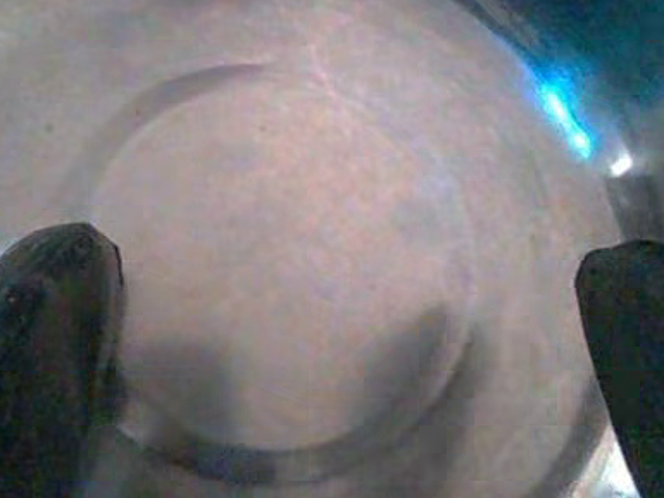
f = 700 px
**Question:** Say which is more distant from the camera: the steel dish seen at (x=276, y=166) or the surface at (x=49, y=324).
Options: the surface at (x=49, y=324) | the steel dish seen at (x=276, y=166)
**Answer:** the steel dish seen at (x=276, y=166)

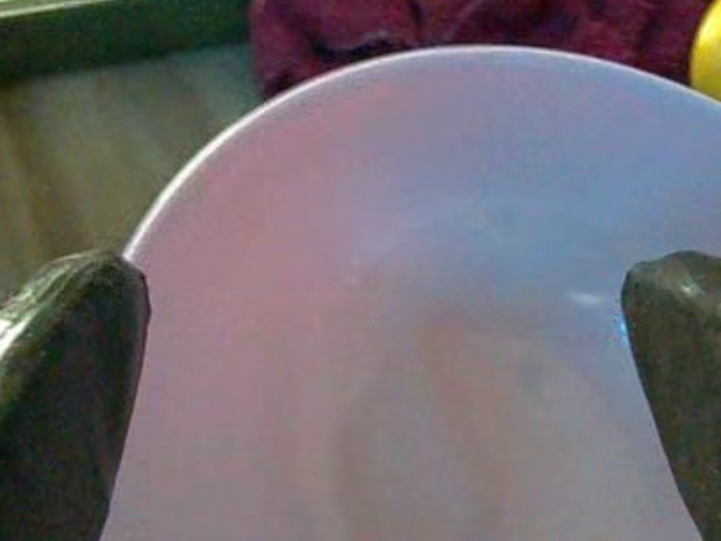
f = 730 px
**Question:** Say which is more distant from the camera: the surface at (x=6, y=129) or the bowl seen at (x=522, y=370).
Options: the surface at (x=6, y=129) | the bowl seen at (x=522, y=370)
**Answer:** the surface at (x=6, y=129)

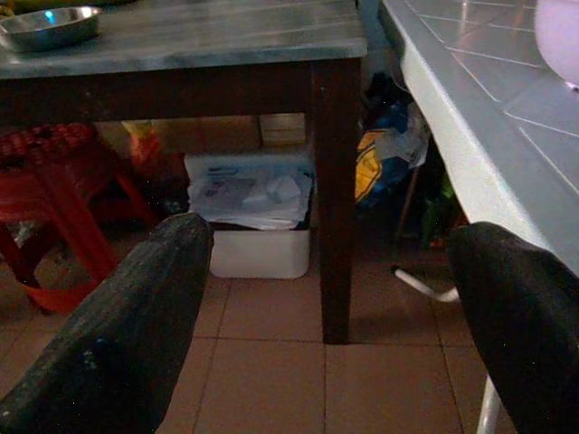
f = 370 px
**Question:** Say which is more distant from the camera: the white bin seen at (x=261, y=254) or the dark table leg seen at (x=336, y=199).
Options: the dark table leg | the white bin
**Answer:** the white bin

